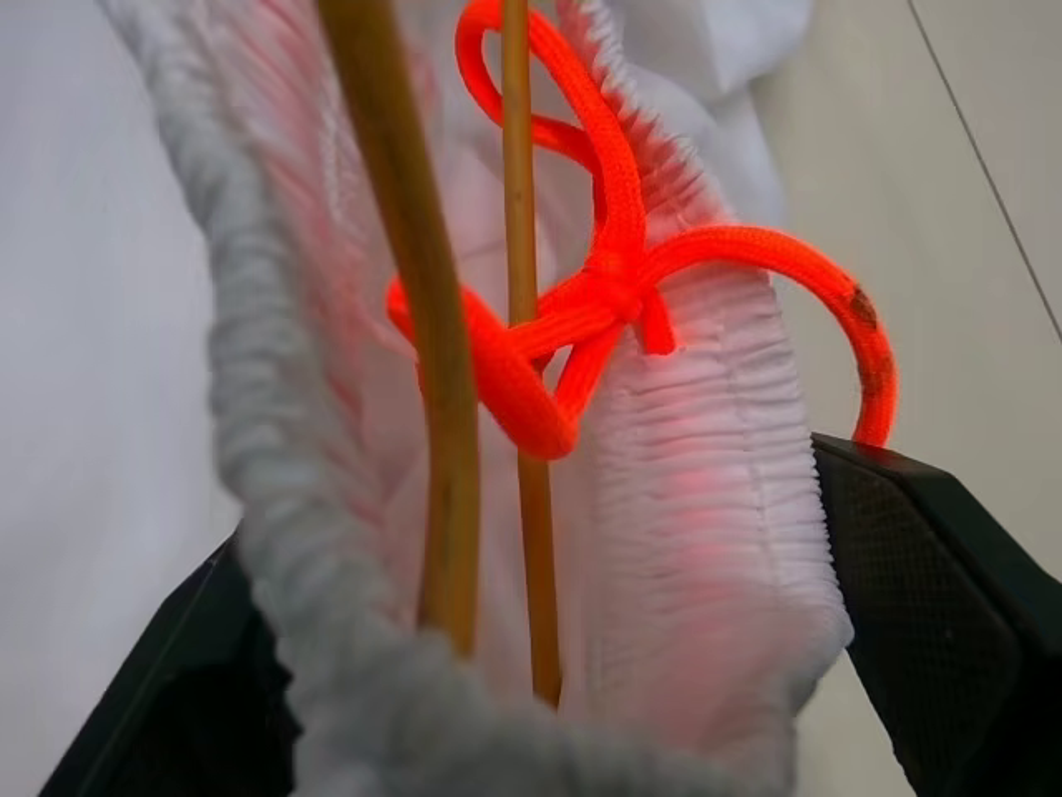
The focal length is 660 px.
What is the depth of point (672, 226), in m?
0.09
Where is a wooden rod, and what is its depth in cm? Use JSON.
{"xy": [362, 37], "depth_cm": 5.2}
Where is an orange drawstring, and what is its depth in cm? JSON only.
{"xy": [584, 314], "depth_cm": 8.7}
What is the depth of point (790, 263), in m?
0.09
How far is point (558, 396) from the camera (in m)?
0.09
